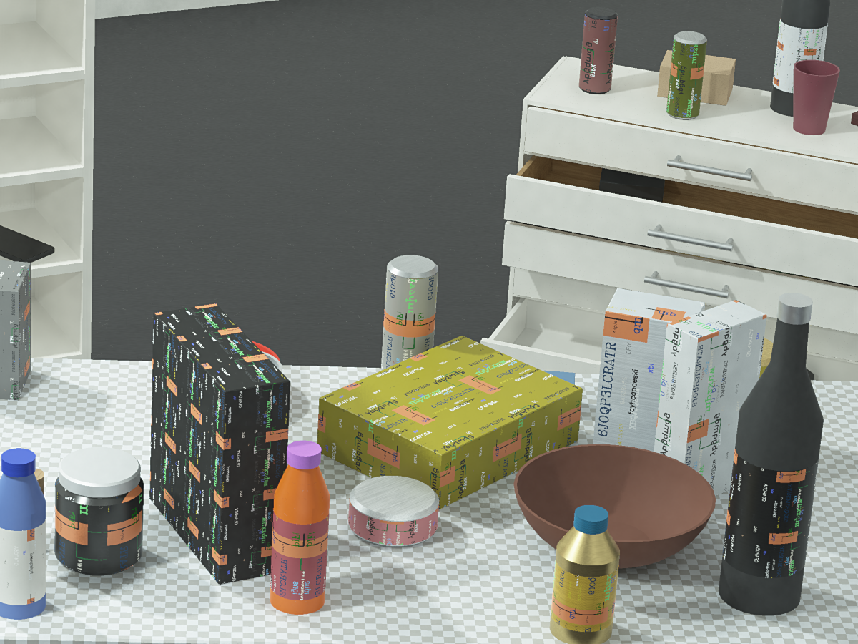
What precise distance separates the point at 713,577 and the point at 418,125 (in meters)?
3.12

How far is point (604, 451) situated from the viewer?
9.423 feet

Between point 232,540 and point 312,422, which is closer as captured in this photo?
point 232,540

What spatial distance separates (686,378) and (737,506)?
18.6 centimetres

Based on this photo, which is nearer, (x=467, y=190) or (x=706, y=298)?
(x=706, y=298)

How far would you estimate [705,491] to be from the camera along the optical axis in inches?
110.68

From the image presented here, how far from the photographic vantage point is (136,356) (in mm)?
4823

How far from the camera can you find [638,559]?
2.73m

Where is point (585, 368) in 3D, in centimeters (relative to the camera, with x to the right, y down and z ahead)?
(25.0, 7.3, 471.9)

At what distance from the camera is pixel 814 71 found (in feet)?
15.49

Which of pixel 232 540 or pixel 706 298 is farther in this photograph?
pixel 706 298

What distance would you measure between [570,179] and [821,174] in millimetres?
470

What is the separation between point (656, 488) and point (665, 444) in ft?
0.15

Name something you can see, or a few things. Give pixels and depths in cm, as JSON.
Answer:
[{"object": "box", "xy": [217, 439], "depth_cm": 265.3}]

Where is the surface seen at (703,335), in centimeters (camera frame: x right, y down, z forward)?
(26.0, 1.3, 280.8)

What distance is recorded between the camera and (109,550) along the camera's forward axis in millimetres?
2689

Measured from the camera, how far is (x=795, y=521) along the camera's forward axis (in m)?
2.67

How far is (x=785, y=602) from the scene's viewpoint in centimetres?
271.1
